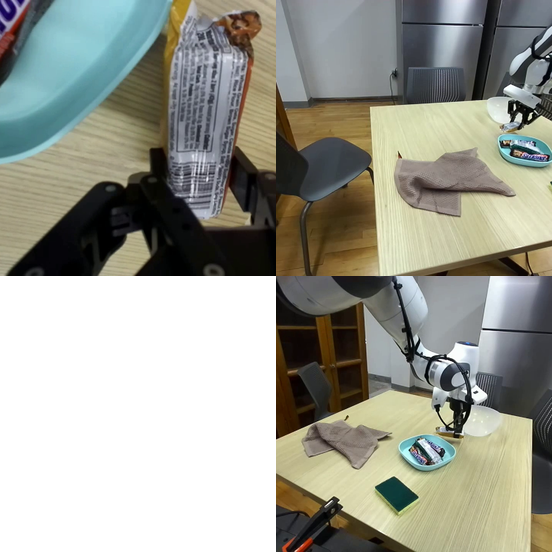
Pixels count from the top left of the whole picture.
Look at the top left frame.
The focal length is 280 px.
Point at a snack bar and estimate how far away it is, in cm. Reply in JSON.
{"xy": [202, 111], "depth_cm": 13.1}
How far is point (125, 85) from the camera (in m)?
0.184
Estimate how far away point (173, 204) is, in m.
0.098
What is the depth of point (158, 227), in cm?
9.5
